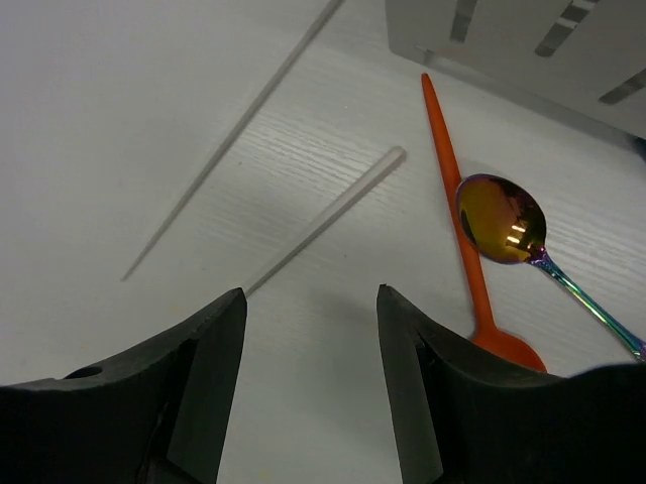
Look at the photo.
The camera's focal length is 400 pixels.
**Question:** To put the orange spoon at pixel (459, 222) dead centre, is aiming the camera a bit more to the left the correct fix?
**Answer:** no

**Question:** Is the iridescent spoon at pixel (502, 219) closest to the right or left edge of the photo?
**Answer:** right

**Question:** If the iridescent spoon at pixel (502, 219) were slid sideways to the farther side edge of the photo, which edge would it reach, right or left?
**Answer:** left

